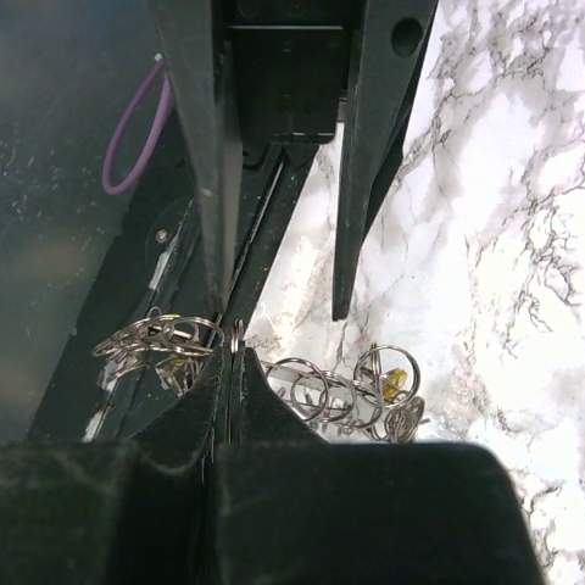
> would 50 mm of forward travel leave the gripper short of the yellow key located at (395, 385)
Yep
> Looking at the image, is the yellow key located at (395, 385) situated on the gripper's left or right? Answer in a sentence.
Relative to my fingers, the yellow key located at (395, 385) is on my right.
